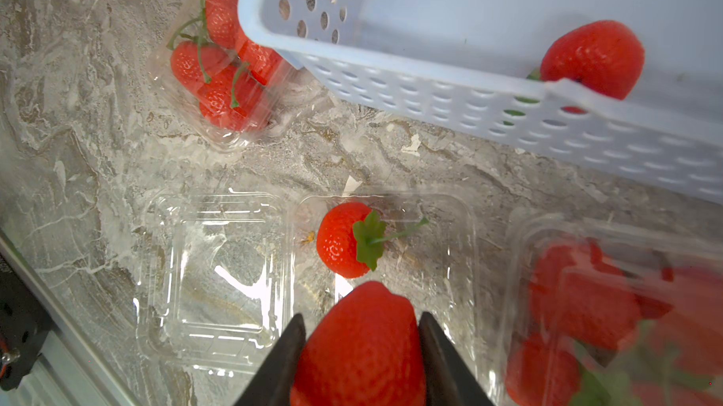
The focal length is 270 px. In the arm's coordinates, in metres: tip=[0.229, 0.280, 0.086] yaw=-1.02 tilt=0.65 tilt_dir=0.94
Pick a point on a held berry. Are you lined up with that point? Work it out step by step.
Held berry: pixel (360, 349)
Where the gripper would land if lowered straight down: (366, 329)
Offset right in the image ≈ 0.004 m
Offset up in the image ≈ 0.003 m
Image right, in the arm's axes = (cos(yaw), sin(yaw)) = (cos(-1.02), sin(-1.02)) = (0.523, -0.852)
Image up, in the arm's axes = (-sin(yaw), cos(yaw)) = (0.852, 0.523)
Move = offset right · image right + offset up · image up = 0.004 · (0.523, -0.852) + 0.003 · (0.852, 0.523) = (0.005, -0.002) m
Target = tip + move = (0.229, 0.280) + (0.005, -0.002) = (0.234, 0.278) m
Distance to move = √(0.005² + (-0.002)²) = 0.005 m
Lined up (within 0.02 m)? 0.005 < 0.02, so yes
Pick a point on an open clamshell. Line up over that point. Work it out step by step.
Open clamshell: pixel (210, 280)
Where the gripper would land if lowered straight down: (366, 329)
Offset right in the image ≈ -0.145 m
Offset up in the image ≈ -0.009 m, after correcting for the viewing angle (in raw pixels, the point is above the landing spot)
Image right, in the arm's axes = (cos(yaw), sin(yaw)) = (cos(-1.02), sin(-1.02)) = (0.523, -0.852)
Image up, in the arm's axes = (-sin(yaw), cos(yaw)) = (0.852, 0.523)
Move = offset right · image right + offset up · image up = -0.145 · (0.523, -0.852) + (-0.009) · (0.852, 0.523) = (-0.084, 0.119) m
Target = tip + move = (0.229, 0.280) + (-0.084, 0.119) = (0.145, 0.399) m
Distance to move = √((-0.084)² + 0.119²) = 0.146 m
Lined up to begin with (within 0.02 m)? 0.146 ≥ 0.02, so no
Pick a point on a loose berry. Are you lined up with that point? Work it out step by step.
Loose berry: pixel (349, 239)
Where the gripper would land if lowered straight down: (366, 329)
Offset right in the image ≈ -0.022 m
Offset up in the image ≈ 0.027 m
Image right, in the arm's axes = (cos(yaw), sin(yaw)) = (cos(-1.02), sin(-1.02)) = (0.523, -0.852)
Image up, in the arm's axes = (-sin(yaw), cos(yaw)) = (0.852, 0.523)
Move = offset right · image right + offset up · image up = -0.022 · (0.523, -0.852) + 0.027 · (0.852, 0.523) = (0.011, 0.033) m
Target = tip + move = (0.229, 0.280) + (0.011, 0.033) = (0.240, 0.313) m
Distance to move = √(0.011² + 0.033²) = 0.035 m
Lined up (within 0.02 m)? 0.035 ≥ 0.02, so no
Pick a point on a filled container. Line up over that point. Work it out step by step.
Filled container: pixel (226, 67)
Where the gripper would land if lowered straight down: (366, 329)
Offset right in the image ≈ -0.106 m
Offset up in the image ≈ 0.127 m
Image right, in the arm's axes = (cos(yaw), sin(yaw)) = (cos(-1.02), sin(-1.02)) = (0.523, -0.852)
Image up, in the arm's axes = (-sin(yaw), cos(yaw)) = (0.852, 0.523)
Move = offset right · image right + offset up · image up = -0.106 · (0.523, -0.852) + 0.127 · (0.852, 0.523) = (0.053, 0.157) m
Target = tip + move = (0.229, 0.280) + (0.053, 0.157) = (0.282, 0.437) m
Distance to move = √(0.053² + 0.157²) = 0.166 m
Lined up to begin with (within 0.02 m)? 0.166 ≥ 0.02, so no
